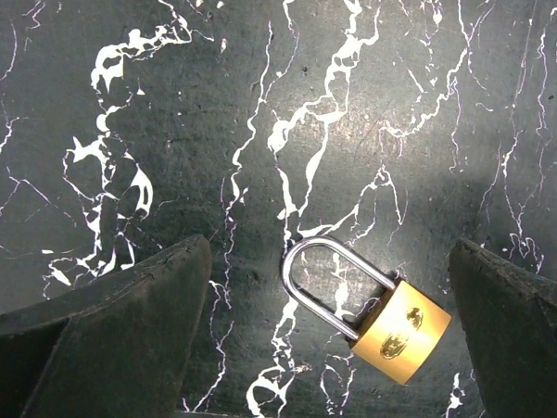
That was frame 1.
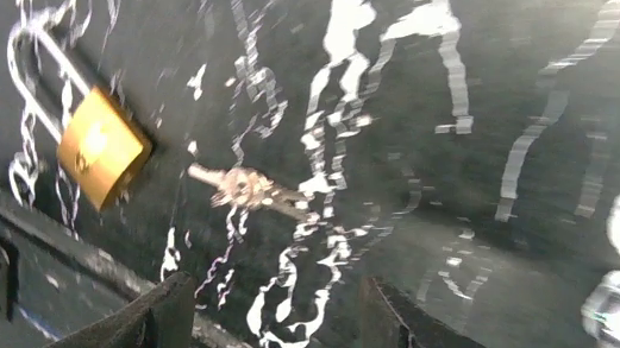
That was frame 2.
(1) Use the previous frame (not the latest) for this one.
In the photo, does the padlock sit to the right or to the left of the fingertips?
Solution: right
